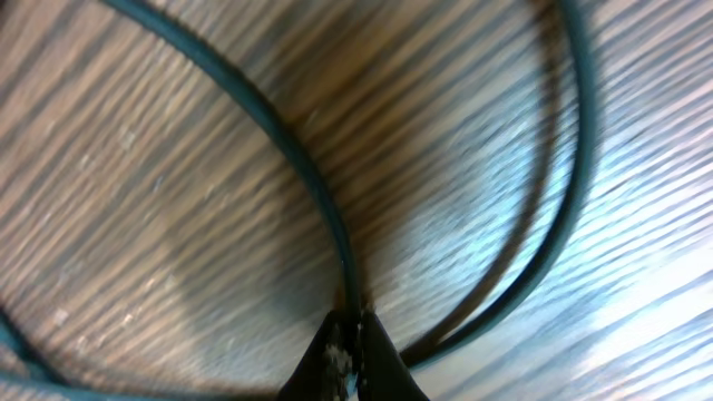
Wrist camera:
In this image, the depth of the surface at (333, 237) is roughly 8 cm.
Comparing the surface at (62, 118) with the surface at (586, 373), the nearer to the camera is the surface at (62, 118).
Measured point to point, the surface at (657, 235) and the surface at (62, 118) are 13 cm apart.
The range from the camera to the surface at (286, 258) is 9 cm.
Looking through the camera, the surface at (89, 142) is about 8 cm away.
The surface at (231, 222) is at a depth of 8 cm.
The picture puts the surface at (657, 235) at a depth of 8 cm.
